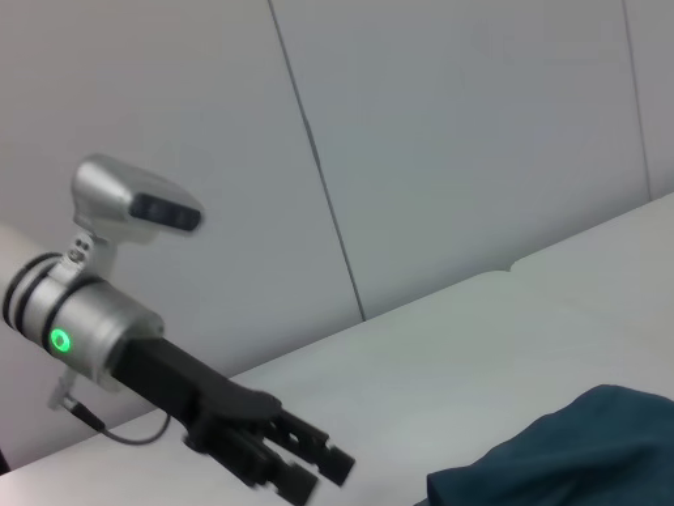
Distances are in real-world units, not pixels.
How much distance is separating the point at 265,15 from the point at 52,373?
403mm

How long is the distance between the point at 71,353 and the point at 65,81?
321mm

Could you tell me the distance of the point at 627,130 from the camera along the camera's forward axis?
900 mm

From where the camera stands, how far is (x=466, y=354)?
0.73m

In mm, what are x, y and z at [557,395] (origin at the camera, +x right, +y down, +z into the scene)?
(175, 113, 625)

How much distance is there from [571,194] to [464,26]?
0.23 meters

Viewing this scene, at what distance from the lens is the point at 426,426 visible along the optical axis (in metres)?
0.64

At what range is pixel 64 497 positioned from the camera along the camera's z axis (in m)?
0.70

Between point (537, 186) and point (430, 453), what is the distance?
0.39m

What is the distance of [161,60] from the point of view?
0.73m

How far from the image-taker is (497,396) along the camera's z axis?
648mm

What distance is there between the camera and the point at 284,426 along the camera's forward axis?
47.5 centimetres

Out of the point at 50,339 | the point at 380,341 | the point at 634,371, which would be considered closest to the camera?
the point at 50,339

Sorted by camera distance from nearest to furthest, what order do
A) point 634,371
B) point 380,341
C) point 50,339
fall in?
point 50,339, point 634,371, point 380,341

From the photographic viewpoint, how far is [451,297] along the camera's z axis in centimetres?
84.6

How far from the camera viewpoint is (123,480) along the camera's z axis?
0.70 m

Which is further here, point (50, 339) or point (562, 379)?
point (562, 379)

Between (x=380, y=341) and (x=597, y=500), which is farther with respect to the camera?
(x=380, y=341)

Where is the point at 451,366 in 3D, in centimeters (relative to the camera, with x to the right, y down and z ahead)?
(10.4, 10.3, 71.4)

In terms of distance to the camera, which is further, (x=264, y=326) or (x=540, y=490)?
(x=264, y=326)

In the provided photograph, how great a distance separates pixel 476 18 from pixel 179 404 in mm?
526

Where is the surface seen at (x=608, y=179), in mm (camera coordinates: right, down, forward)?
(312, -84, 912)

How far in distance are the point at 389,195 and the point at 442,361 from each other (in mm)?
200
